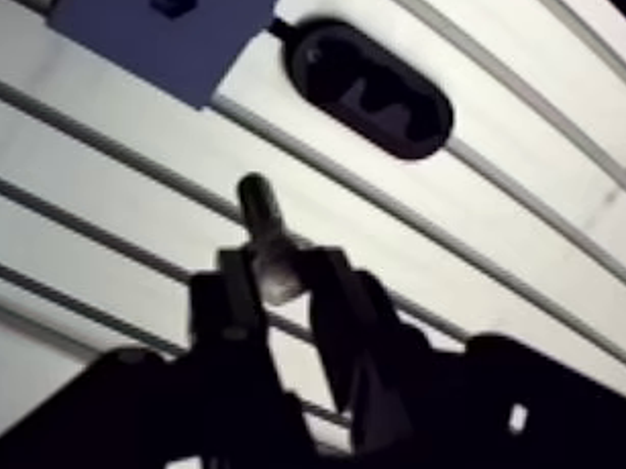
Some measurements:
Looking at this photo, what's the depth of pixel (351,39) in centimetres?
Answer: 38.7 cm
Would you say pixel (551,349) or pixel (29,72) is farther from the camera?
Answer: Pixel (551,349)
What distance is there between pixel (351,39) and pixel (527,317) in centimetres?
Answer: 25.1 cm
